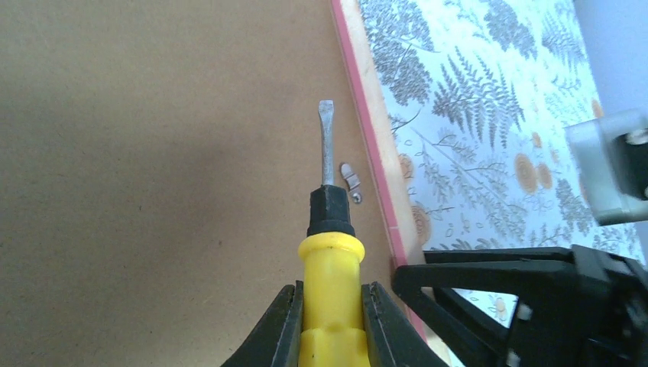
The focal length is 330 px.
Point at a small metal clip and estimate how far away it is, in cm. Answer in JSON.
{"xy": [347, 172], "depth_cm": 18.3}
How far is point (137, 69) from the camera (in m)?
0.139
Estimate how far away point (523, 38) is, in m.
0.396
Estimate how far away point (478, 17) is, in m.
0.341
